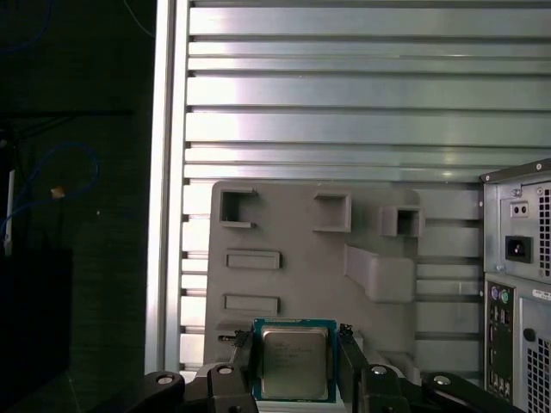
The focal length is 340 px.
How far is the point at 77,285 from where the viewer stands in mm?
1216

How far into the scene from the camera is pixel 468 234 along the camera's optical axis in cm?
35.8

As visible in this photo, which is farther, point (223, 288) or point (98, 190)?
point (98, 190)

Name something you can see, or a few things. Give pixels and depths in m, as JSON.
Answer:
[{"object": "cpu", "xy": [293, 364], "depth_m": 0.144}, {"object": "tray", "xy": [293, 216], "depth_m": 0.358}]

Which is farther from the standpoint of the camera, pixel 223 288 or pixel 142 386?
pixel 223 288

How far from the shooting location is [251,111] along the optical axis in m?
0.372

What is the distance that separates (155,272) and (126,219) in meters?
0.954

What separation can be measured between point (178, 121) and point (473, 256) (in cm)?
34.7

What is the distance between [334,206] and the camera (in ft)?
1.164

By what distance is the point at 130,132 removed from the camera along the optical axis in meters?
1.236

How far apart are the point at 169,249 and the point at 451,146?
0.323 m

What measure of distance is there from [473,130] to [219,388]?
0.377 metres

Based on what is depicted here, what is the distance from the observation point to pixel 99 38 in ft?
4.106

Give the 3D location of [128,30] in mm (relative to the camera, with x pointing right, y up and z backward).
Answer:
(-546, 669, -1250)

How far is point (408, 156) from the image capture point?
363 mm

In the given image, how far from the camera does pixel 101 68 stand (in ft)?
4.091

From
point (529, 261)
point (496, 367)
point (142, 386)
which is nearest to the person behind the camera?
point (142, 386)

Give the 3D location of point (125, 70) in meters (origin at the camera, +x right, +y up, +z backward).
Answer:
(-0.555, 0.518, -1.243)
